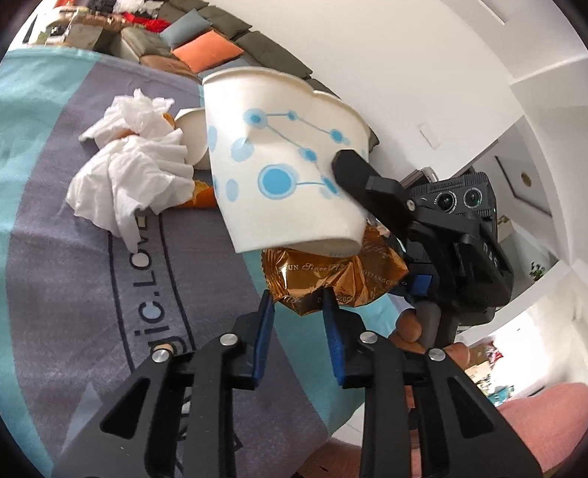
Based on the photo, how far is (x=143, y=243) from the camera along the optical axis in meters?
0.116

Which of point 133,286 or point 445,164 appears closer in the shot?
point 133,286

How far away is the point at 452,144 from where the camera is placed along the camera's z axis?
4.164ft

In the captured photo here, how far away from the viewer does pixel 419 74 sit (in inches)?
44.38

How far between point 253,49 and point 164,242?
71.71 inches

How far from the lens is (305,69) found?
4.233 ft

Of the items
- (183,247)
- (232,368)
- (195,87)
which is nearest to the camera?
(232,368)

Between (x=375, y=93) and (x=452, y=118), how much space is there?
60.7 cm

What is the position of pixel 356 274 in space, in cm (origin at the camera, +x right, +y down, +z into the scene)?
(3.3, 1.9, 11.7)

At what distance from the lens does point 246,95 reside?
0.081m

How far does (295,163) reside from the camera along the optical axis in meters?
0.084

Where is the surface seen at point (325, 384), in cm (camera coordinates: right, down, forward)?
(2.5, 11.6, 15.5)

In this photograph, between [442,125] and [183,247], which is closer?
[183,247]

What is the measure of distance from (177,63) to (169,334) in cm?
170.0

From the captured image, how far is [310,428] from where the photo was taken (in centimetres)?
11.9

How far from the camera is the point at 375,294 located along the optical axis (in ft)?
0.395

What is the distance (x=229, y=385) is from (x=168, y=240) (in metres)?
0.102

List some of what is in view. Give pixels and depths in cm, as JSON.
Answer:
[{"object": "gold foil wrapper", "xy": [331, 279], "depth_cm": 11.5}]
